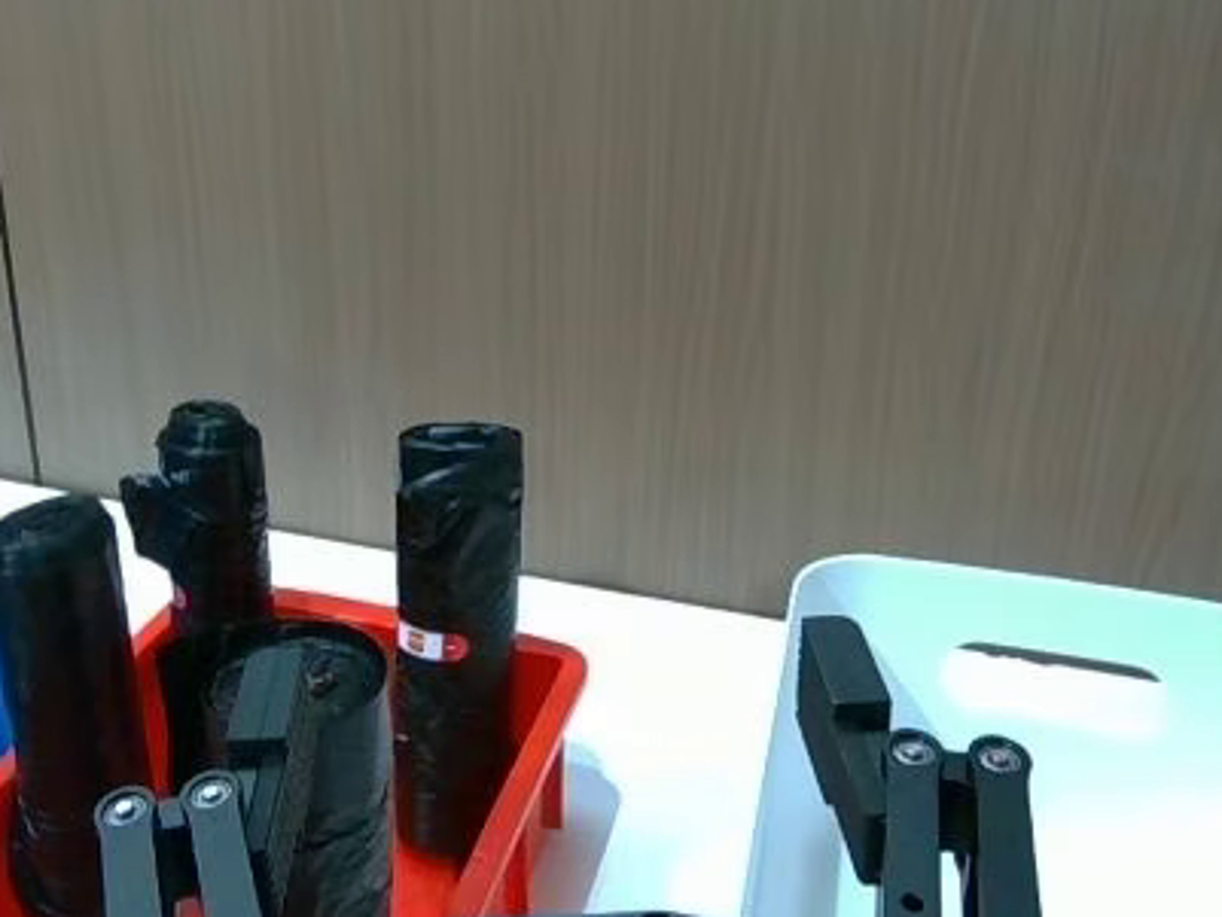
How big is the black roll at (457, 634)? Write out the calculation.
True size ≈ 16.2 cm
Edges: (454, 854), (461, 425)
Apparent size = √((461 − 454)² + (854 − 425)²) = 429 px
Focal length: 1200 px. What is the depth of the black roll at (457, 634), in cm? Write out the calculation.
Depth = focal length × true size ÷ apparent size = 1200 × 16.2 ÷ 429 = 45.3 cm
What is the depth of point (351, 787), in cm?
28.9
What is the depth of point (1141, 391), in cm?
52.9
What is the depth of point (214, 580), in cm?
45.4
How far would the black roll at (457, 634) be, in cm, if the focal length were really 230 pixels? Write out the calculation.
Depth = focal length × true size ÷ apparent size = 230 × 16.2 ÷ 429 = 8.7 cm
